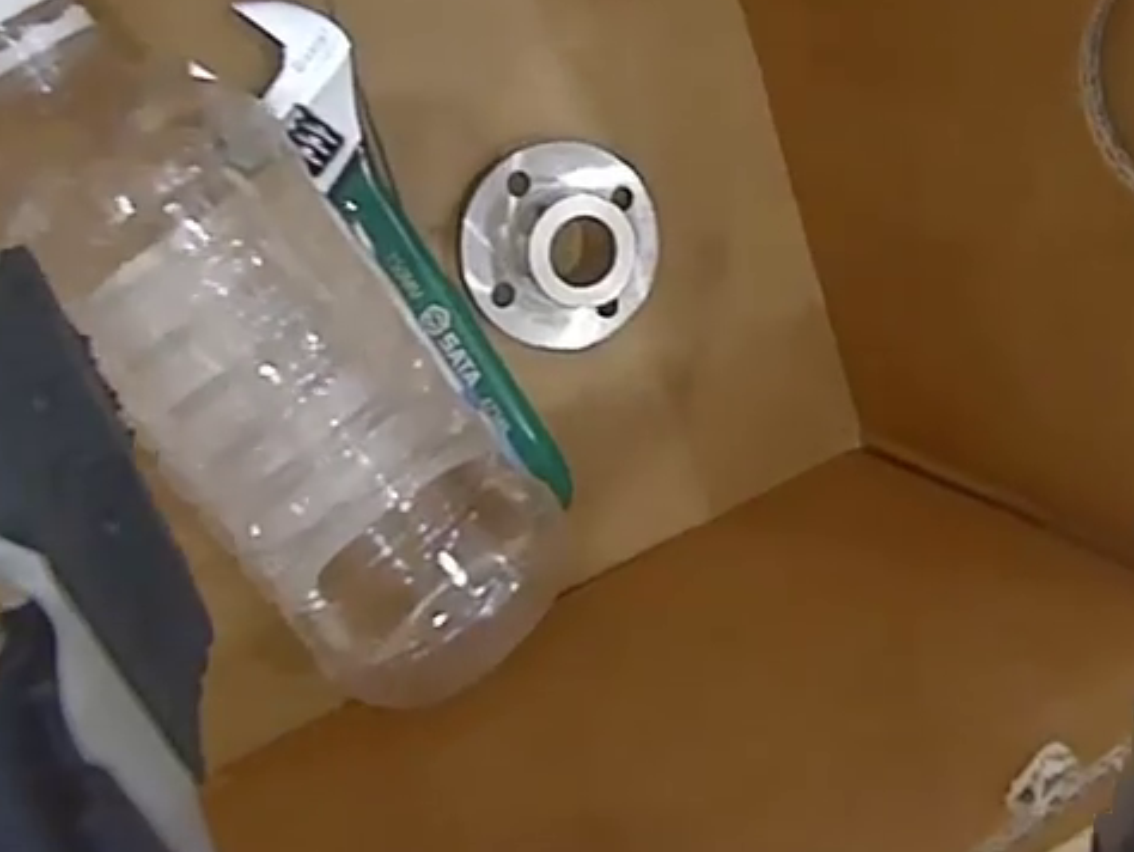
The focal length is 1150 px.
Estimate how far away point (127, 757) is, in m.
0.080
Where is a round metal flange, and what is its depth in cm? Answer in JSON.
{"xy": [558, 238], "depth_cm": 30.1}
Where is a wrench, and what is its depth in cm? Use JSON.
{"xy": [314, 96], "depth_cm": 26.8}
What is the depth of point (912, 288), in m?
0.297
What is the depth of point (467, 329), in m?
0.288
